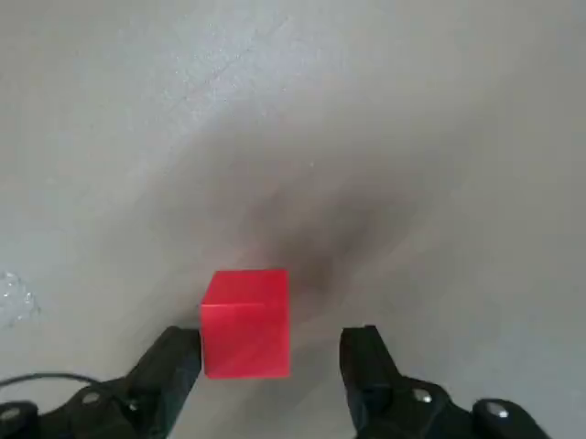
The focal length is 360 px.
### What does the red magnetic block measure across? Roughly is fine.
approx. 0.03 m

